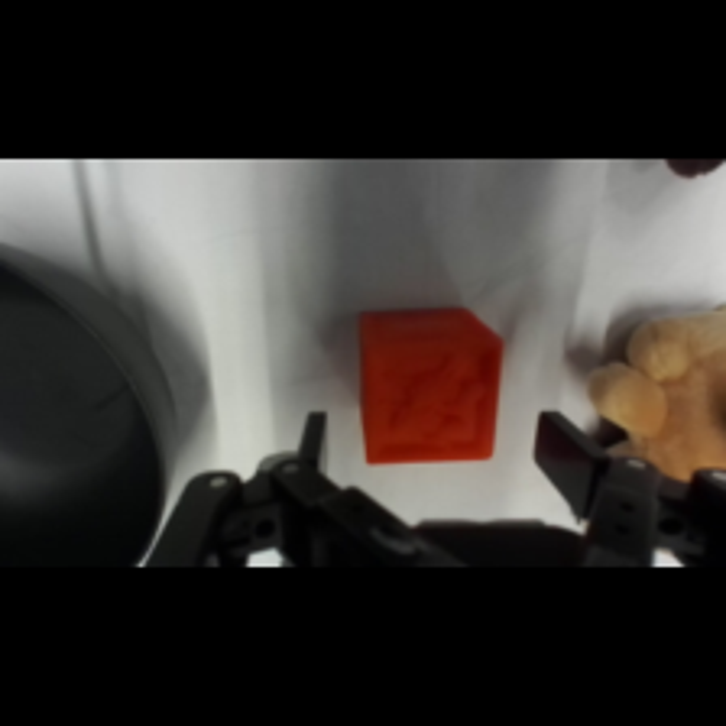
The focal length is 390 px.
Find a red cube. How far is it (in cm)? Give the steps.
Pixel: (429, 387)
Opposite edges: (361, 385), (497, 385)
Span in the image = 497 - 361 = 136 px
True span ~ 5.5 cm
Depth = focal length * true span / span in the image = 390 * 5.5 / 136 = 15.8 cm
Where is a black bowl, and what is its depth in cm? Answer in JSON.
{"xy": [82, 406], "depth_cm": 21.0}
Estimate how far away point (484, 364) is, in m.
0.16
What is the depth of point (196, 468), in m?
0.23
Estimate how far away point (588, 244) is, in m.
0.19
